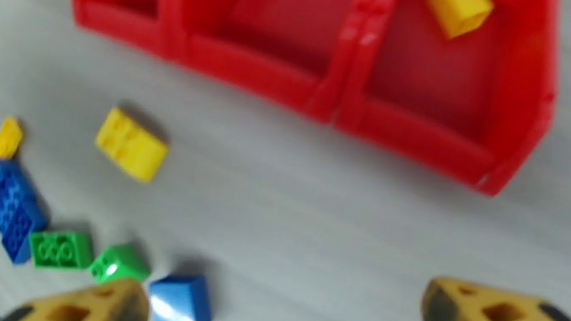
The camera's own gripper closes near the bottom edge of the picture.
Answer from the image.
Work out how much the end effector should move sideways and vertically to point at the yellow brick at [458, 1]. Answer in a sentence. For a straight-on approach to the yellow brick at [458, 1], shift the end effector 0.119 m right and 0.065 m up.
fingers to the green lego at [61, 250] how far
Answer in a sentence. Right now, the green lego at [61, 250] is 0.246 m from the gripper tips.
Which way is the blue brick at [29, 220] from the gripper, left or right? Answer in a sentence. To grasp the blue brick at [29, 220], the jaws have to slide left.
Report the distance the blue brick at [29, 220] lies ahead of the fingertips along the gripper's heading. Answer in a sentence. The approach depth from the fingertips to the blue brick at [29, 220] is about 0.122 m.
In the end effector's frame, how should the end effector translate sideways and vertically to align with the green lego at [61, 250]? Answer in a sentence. The alignment correction needed for the green lego at [61, 250] in the gripper's frame is 0.193 m left and 0.113 m down.
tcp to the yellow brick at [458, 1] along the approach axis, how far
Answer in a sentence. Along where the gripper points, the separation between its tips and the yellow brick at [458, 1] is 0.177 m.
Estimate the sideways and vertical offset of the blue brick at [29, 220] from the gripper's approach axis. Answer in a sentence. The sideways and vertical offset from the gripper's axis to the blue brick at [29, 220] is 0.242 m left and 0.104 m down.
